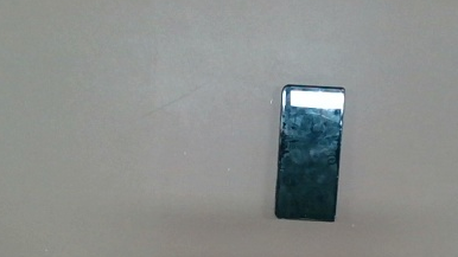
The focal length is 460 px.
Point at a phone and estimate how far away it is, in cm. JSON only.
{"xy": [311, 109], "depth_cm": 53.0}
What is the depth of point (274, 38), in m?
0.53
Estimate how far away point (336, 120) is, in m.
0.53
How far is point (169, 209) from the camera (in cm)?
55.0
